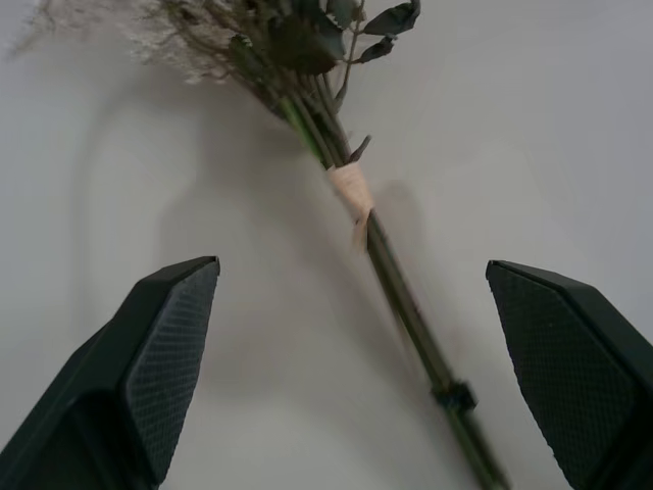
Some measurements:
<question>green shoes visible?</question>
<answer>No</answer>
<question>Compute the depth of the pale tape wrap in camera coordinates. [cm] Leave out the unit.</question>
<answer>15.2</answer>
